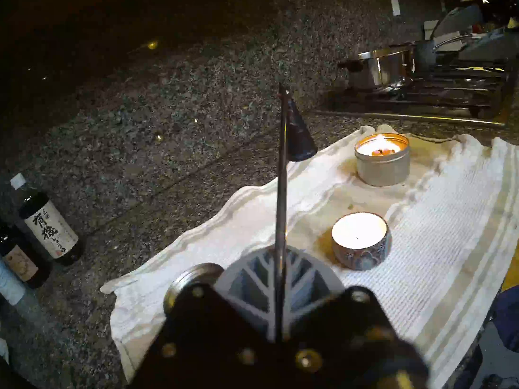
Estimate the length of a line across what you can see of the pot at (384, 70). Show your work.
Real size: about 18.6 cm
Edges: (348, 78), (414, 63)
Size in pixels = sqrt((414 - 348)^2 + (78 - 63)^2) = 68 px
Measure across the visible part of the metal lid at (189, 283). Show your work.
Real size: about 7.7 cm
Edges: (163, 301), (218, 264)
Size in pixels = sqrt((218 - 163)^2 + (301 - 264)^2) = 66 px
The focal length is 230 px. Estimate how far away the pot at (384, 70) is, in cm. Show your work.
Depth = focal length * real size / size in pixels = 230 * 18.6 / 68 = 62.9 cm
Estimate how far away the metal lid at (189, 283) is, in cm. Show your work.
Depth = focal length * real size / size in pixels = 230 * 7.7 / 66 = 26.8 cm
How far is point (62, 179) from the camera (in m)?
0.420
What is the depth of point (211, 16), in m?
0.523
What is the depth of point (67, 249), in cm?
38.2
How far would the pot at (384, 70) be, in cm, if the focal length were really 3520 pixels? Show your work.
Depth = focal length * real size / size in pixels = 3520 * 18.6 / 68 = 962.8 cm
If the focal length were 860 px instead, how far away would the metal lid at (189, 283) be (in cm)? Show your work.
Depth = focal length * real size / size in pixels = 860 * 7.7 / 66 = 100.3 cm
